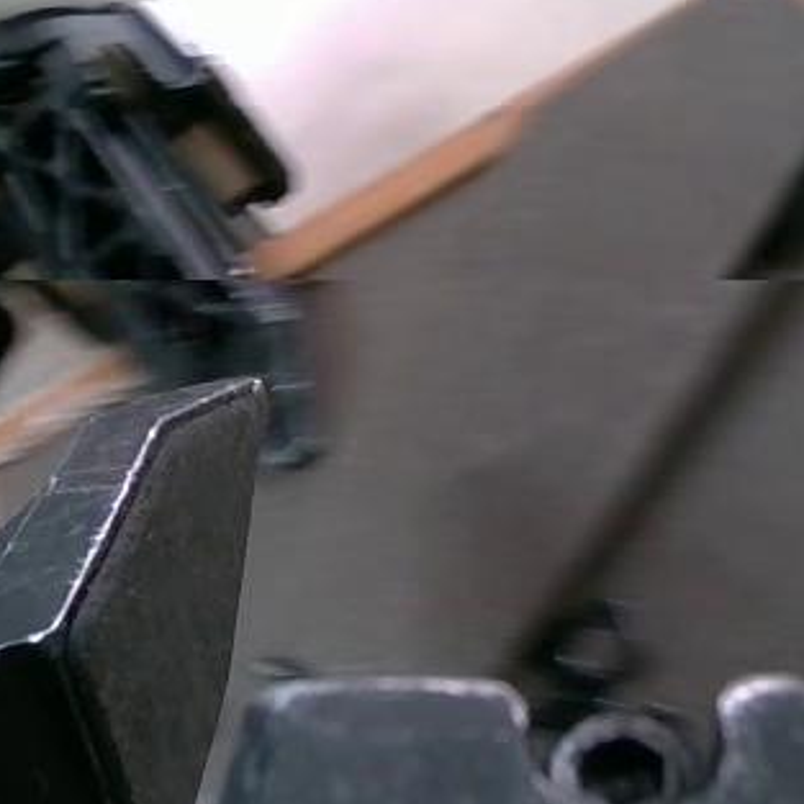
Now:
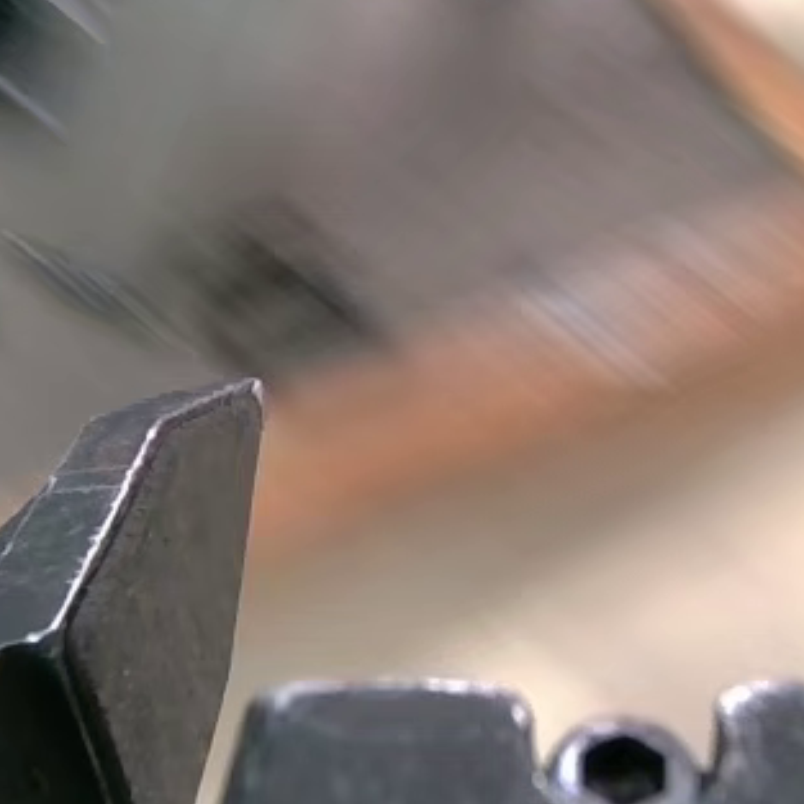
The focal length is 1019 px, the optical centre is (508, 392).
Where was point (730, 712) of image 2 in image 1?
on the gripper
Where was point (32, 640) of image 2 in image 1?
on the gripper
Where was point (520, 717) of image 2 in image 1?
on the gripper
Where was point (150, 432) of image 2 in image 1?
on the gripper
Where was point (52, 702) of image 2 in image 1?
on the gripper
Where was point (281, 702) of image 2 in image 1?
on the gripper
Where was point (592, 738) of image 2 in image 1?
on the gripper
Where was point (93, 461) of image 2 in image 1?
on the gripper
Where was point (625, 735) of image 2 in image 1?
on the gripper
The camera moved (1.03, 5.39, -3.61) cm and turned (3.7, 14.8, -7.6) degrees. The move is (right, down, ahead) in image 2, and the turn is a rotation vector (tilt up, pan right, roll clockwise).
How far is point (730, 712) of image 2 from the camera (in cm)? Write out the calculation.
Same point in image 1: it moves with the camera, so can't triangulate
Estimated depth ~ 5.7 cm
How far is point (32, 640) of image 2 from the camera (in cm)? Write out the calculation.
Same point in image 1: it moves with the camera, so can't triangulate
Estimated depth ~ 5.7 cm
